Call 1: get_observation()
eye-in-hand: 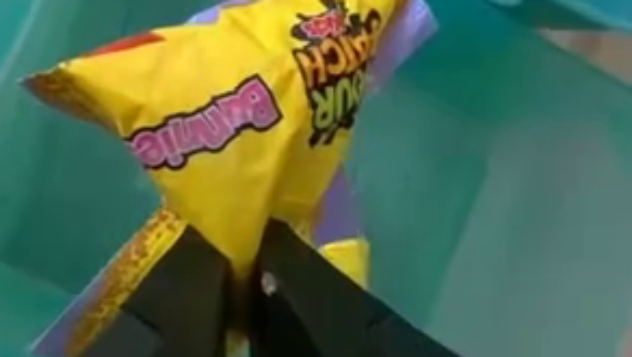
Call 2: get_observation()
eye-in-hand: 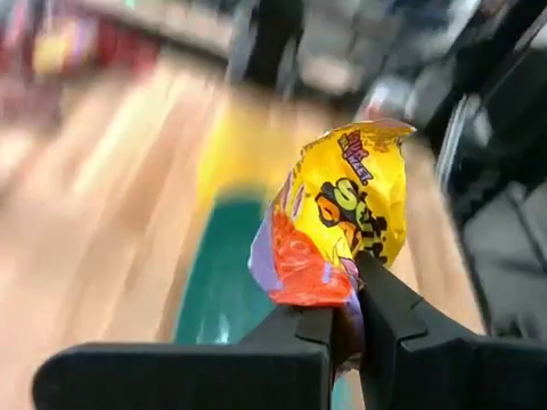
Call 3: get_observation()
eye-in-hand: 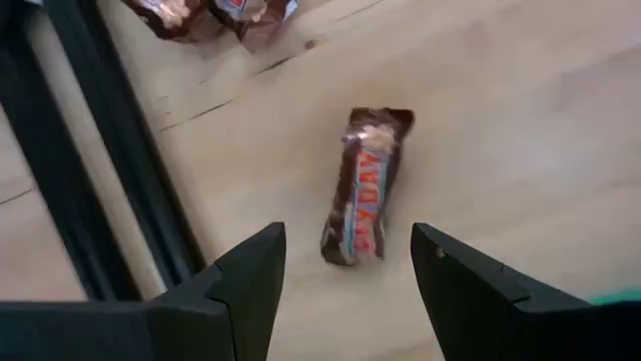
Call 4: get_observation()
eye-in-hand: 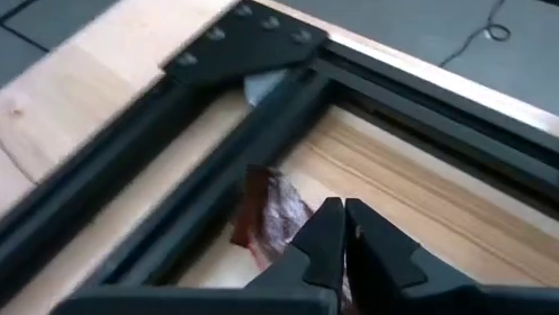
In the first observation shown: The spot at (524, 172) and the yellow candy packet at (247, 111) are eight inches apart.
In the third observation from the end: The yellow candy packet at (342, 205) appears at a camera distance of four inches.
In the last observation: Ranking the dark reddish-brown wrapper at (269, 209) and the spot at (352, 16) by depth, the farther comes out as the spot at (352, 16).
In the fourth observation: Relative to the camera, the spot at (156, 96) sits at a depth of seven inches.
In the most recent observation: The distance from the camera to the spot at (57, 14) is seventy-five inches.
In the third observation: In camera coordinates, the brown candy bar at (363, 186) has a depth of seven inches.
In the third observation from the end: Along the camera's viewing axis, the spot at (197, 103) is twenty-four inches out.
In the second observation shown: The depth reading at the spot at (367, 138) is four inches.
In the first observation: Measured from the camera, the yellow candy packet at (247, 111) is four inches away.
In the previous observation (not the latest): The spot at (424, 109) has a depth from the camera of seven inches.
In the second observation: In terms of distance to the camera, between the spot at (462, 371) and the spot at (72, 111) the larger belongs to the spot at (72, 111).
